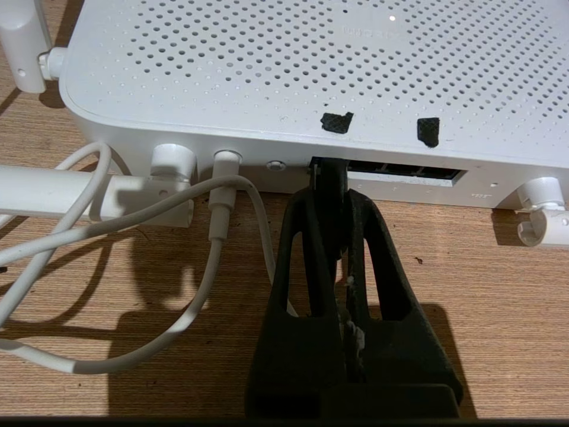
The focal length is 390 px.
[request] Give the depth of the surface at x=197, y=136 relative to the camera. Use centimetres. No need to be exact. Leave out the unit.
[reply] 12
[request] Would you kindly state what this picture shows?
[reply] The picture shows a dark gripper reaching towards the ports of a white router on a wood-grain surface.
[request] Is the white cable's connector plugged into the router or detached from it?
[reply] The connector is plugged into the router.
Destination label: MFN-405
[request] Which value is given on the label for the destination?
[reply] The value given for the destination is MFN-405.
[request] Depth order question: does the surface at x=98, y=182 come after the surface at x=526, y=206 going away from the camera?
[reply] No
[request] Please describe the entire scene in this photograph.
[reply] A white router with a perforated top and two small dark patches near its edge rests on a surface with a wood-grain appearance. White cables lie to the left, one of which is connected to the router. A dark gripper extends from the bottom of the view to the row of ports on the router.
